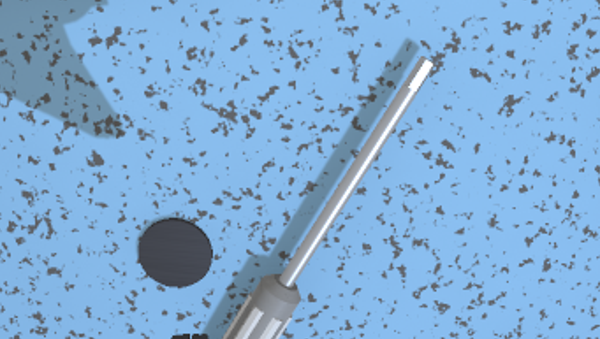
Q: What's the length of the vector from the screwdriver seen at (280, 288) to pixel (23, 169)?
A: 3.7 inches
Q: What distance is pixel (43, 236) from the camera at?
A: 8.3 inches
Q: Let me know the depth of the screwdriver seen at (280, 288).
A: 8.1 inches
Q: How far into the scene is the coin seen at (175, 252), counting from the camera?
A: 8.4 inches
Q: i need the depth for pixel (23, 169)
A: 8.0 inches
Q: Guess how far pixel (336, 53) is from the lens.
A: 7.7 inches
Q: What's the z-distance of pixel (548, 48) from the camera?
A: 7.7 inches
